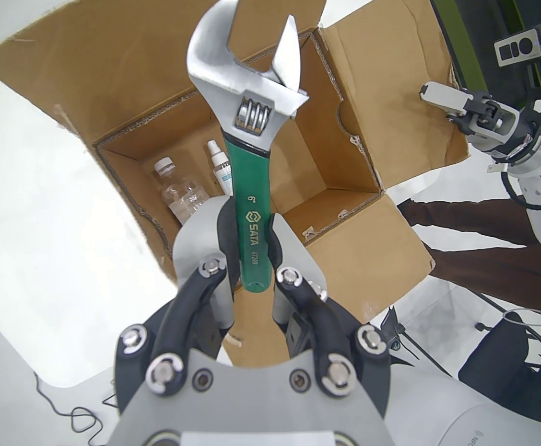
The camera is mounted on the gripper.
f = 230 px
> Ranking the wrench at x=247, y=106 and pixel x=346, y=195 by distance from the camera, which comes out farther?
pixel x=346, y=195
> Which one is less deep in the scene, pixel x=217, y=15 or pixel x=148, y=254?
pixel x=217, y=15
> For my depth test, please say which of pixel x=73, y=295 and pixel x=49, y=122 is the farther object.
pixel x=73, y=295
